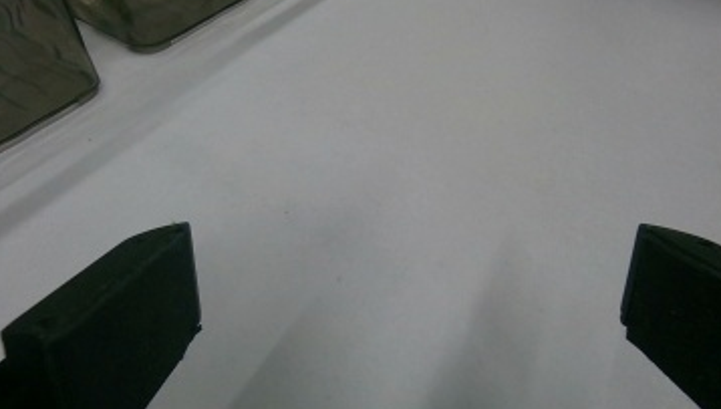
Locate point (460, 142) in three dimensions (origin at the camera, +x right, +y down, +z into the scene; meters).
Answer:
(0.042, -0.026, 0.185)

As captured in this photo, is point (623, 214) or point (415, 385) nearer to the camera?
point (415, 385)

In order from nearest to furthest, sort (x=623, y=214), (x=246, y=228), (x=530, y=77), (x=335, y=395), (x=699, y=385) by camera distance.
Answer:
(x=699, y=385)
(x=335, y=395)
(x=246, y=228)
(x=623, y=214)
(x=530, y=77)

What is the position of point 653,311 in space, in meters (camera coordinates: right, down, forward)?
(0.053, 0.019, 0.077)

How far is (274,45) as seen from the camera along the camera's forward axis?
0.701 ft

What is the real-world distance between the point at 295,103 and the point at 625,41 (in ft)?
0.667

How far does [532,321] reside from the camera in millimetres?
137

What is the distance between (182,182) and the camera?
157mm

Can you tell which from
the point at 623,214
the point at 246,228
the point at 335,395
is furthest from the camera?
the point at 623,214

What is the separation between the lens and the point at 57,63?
0.525 ft

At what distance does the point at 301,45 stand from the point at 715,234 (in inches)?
7.79

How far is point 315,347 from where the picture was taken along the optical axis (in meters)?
0.125

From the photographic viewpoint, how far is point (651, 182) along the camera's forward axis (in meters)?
0.182

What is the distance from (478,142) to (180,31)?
14.5 cm

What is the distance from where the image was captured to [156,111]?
0.178m

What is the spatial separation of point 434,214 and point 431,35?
0.400ft

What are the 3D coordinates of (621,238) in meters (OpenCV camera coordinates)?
(0.098, 0.013, 0.162)

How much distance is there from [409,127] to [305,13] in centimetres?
9.8

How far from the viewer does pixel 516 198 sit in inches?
6.65

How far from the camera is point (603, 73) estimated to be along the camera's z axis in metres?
0.230

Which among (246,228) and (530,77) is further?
(530,77)

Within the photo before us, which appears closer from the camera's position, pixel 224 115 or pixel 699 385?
pixel 699 385

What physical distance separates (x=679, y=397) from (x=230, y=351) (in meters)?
0.133
